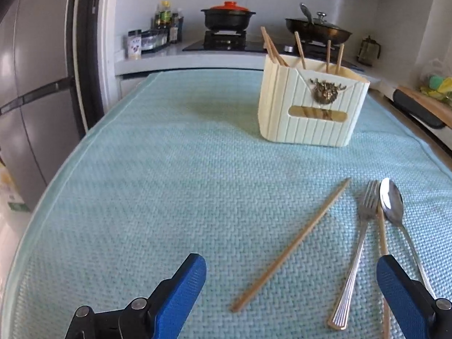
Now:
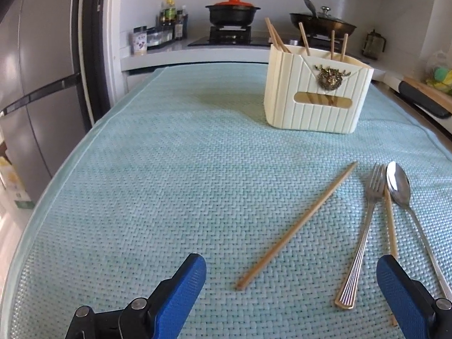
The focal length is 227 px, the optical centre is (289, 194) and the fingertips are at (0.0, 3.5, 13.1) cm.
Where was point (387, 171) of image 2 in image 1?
[380, 188]
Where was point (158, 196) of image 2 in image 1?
[152, 214]
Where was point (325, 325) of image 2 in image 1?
out of view
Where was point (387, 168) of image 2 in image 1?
[380, 185]
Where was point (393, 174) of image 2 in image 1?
[386, 193]
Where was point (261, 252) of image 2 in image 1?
[256, 274]
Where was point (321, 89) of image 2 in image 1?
[316, 103]
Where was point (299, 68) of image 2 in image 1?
[295, 82]
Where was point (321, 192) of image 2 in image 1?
[315, 210]
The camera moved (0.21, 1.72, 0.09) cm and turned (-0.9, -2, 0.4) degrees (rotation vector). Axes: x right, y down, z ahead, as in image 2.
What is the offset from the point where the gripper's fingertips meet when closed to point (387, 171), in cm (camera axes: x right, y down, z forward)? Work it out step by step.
In image 1: (380, 188)
Lens distortion: too large to triangulate
Depth ~ 27.5 cm
Right of the camera ~ 12.7 cm
Down from the camera ~ -3.0 cm
From the fingertips = (right, down, depth) - fingertips = (12.7, -3.0, 27.5) - (0.0, 3.5, 13.1) = (12.7, -6.5, 14.4) cm
Between the fingers? no
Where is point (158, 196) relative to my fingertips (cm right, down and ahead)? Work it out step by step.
In image 1: (152, 214)
Lens distortion: too large to triangulate
Depth ~ 21.3 cm
Right of the camera ~ -14.1 cm
Down from the camera ~ 0.2 cm
From the fingertips = (right, down, depth) - fingertips = (-14.1, 0.2, 21.3) - (0.0, 3.5, 13.1) = (-14.1, -3.3, 8.2) cm
Between the fingers? no
